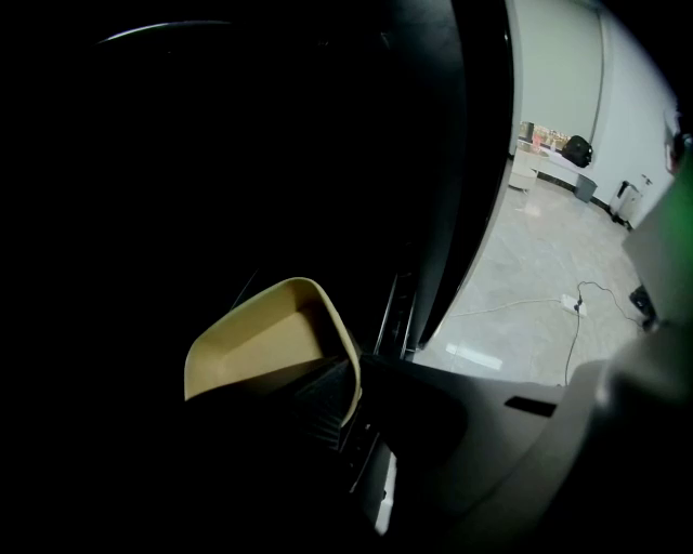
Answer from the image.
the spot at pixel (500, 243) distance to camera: 35.3 in
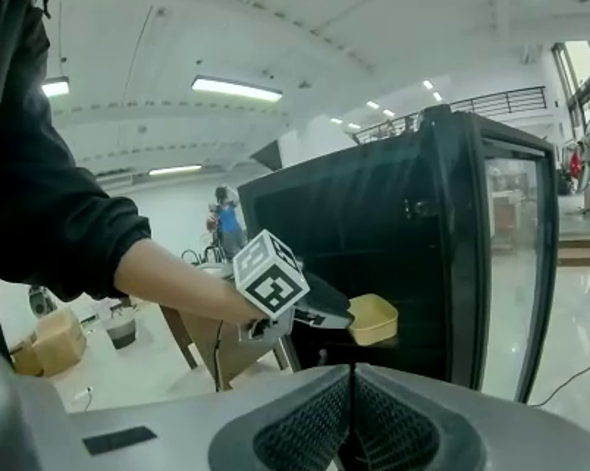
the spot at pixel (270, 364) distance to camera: 58.1 in
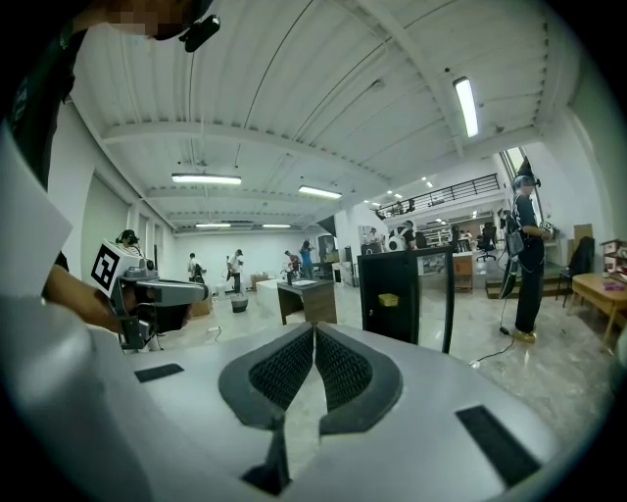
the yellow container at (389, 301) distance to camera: 37.4 in
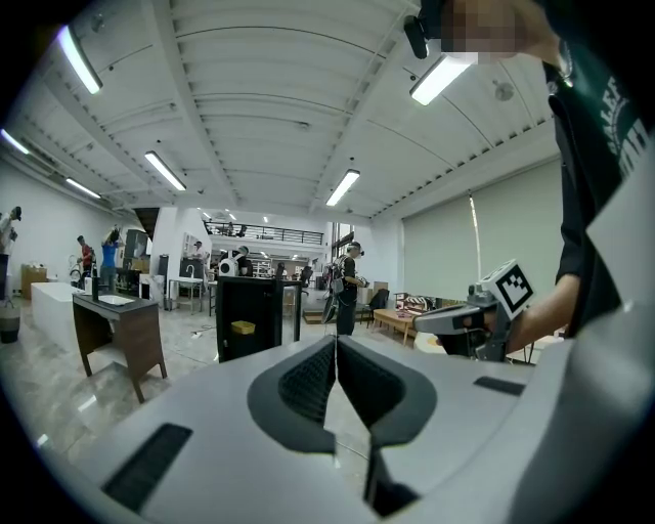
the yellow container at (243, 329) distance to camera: 35.1 in
